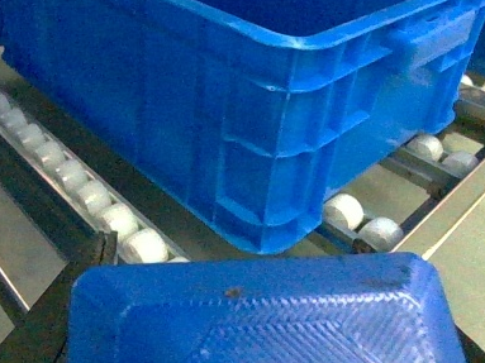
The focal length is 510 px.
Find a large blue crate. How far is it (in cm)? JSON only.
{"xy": [253, 49], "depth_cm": 29.2}
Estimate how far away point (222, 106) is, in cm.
33.0
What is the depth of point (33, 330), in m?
0.069
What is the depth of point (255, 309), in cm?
6.4
